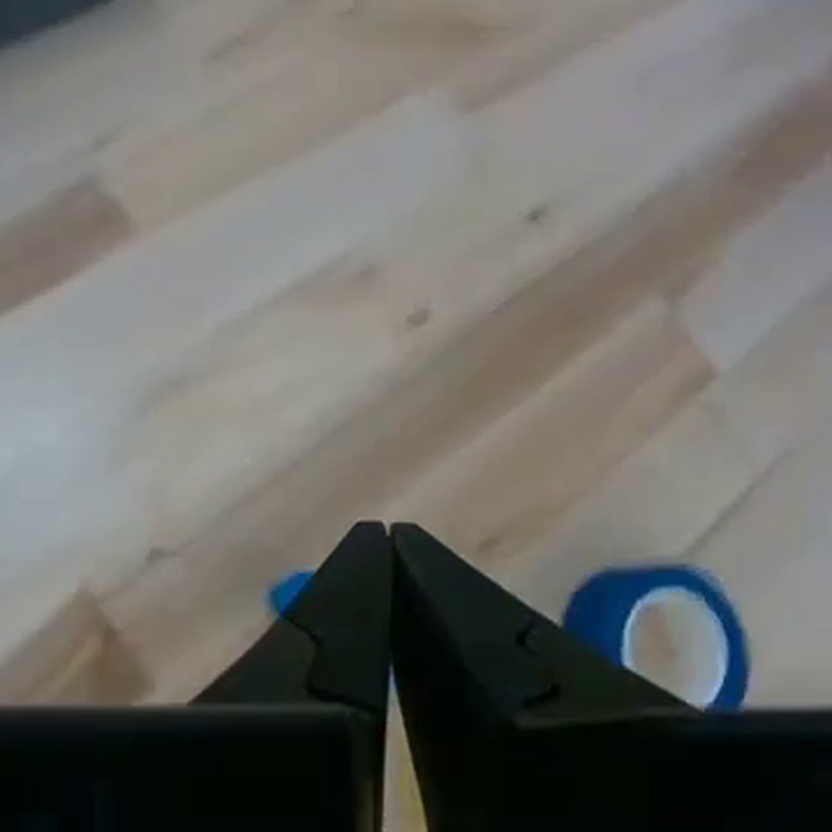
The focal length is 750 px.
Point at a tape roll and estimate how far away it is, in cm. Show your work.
Position in the image: (652, 615)
Edge pixels: (589, 580), (748, 665)
Apparent span = √((748 - 589)² + (665 - 580)²) = 180 px
True span ≈ 6.2 cm
Distance from the camera = focal length × true span / apparent span = 750 × 6.2 / 180 = 25.8 cm
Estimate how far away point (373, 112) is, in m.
0.310
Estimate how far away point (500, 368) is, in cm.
29.7
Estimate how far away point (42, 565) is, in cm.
23.8
